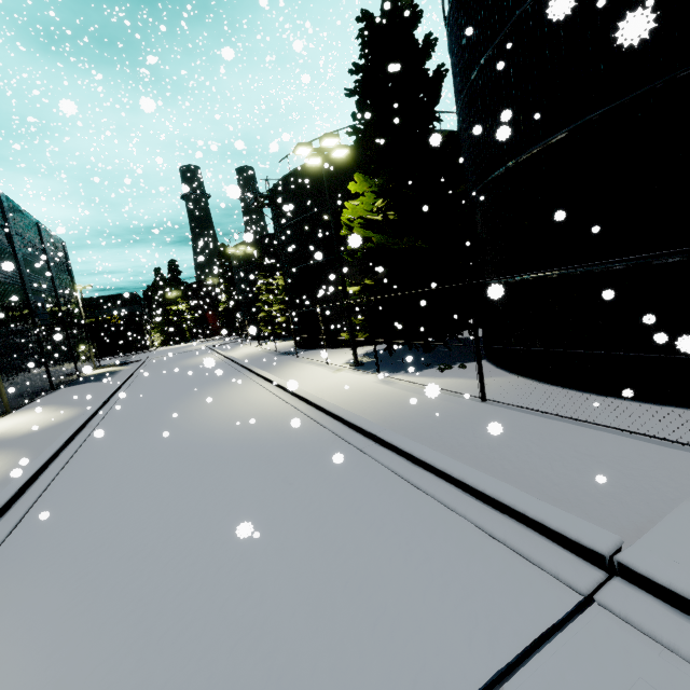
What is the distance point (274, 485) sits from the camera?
662cm

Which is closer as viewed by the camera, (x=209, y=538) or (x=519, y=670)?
(x=519, y=670)

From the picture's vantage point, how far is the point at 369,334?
17.2m

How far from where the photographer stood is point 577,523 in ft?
13.0

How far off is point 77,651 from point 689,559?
6.37m

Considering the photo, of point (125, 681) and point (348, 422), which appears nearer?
point (125, 681)

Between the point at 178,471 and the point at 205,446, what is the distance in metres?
1.35

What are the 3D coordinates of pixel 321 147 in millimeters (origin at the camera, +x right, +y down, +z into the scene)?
(-1023, -8731, 15227)

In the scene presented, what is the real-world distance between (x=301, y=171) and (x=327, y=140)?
885 cm

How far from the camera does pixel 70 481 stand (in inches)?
336

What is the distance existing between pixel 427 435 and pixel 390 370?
6.52 m

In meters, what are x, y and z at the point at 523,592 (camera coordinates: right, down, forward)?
(1.84, 2.55, 3.55)

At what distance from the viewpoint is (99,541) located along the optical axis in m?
5.73

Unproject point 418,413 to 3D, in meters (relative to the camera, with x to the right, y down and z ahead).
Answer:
(1.93, 1.79, 9.01)

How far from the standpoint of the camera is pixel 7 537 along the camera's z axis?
635 centimetres

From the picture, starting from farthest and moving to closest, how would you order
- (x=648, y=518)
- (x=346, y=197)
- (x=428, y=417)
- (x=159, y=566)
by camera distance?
(x=346, y=197), (x=428, y=417), (x=159, y=566), (x=648, y=518)

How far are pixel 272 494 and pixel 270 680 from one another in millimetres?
3277

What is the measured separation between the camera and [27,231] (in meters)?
29.5

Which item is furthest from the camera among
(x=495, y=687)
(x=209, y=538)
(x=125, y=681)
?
(x=209, y=538)

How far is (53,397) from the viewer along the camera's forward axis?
76.4ft

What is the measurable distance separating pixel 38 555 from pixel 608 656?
775cm

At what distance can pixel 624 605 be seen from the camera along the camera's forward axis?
10.4ft

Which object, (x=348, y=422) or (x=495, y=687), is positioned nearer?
(x=495, y=687)
